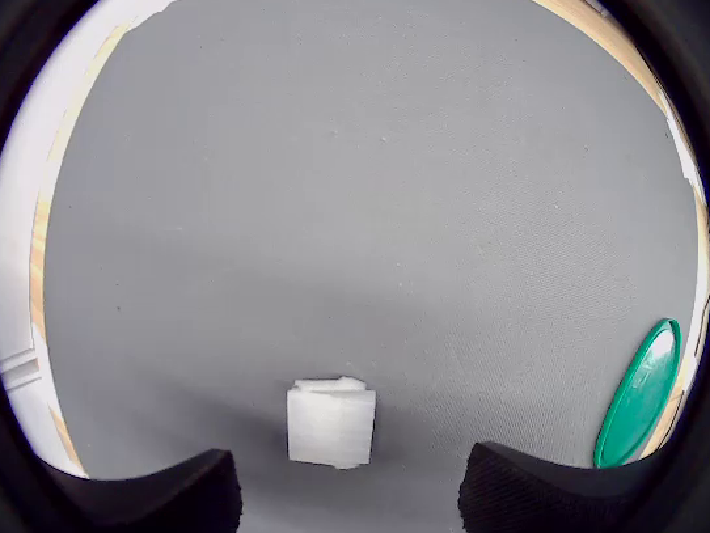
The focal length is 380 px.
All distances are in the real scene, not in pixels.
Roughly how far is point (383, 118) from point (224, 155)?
5.0 centimetres

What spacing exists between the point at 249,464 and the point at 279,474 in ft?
0.038

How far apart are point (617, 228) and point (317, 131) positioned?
0.112m

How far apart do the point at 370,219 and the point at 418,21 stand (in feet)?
0.257

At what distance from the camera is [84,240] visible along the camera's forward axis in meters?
0.112

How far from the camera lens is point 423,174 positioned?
0.335 feet

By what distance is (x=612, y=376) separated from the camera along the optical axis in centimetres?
9.8

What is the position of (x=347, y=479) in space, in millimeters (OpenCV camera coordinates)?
(-2, 73, 106)

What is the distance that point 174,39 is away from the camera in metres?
0.107

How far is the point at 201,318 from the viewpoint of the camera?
108 mm

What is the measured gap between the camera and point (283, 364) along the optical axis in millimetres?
106

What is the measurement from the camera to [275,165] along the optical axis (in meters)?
0.105

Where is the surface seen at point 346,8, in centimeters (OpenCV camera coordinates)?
(-0.3, -9.7, 10.2)

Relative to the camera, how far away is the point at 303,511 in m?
0.107

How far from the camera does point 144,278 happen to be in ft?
0.358

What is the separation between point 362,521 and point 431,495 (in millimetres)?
30

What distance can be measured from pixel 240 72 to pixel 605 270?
14.6 cm

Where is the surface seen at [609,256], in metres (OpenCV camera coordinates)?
(0.092, -0.004, 0.098)
